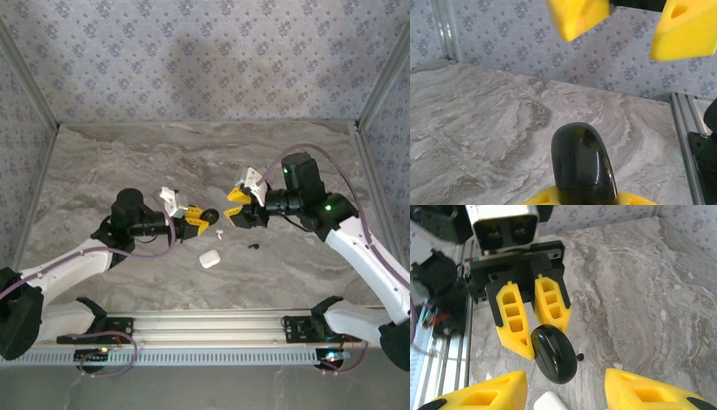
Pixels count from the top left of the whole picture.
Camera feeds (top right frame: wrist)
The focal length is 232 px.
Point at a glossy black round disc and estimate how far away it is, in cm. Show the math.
Position in the image: (583, 184)
Endpoints: (559, 192), (614, 179)
Size in the image = √((614 − 559)² + (192 − 179)²) = 57 px
Physical size ≈ 1.9 cm
Depth = focal length × physical size ÷ size in the image = 232 × 1.9 ÷ 57 = 7.7 cm
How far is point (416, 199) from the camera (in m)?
0.317
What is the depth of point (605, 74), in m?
0.716
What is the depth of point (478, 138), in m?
0.435
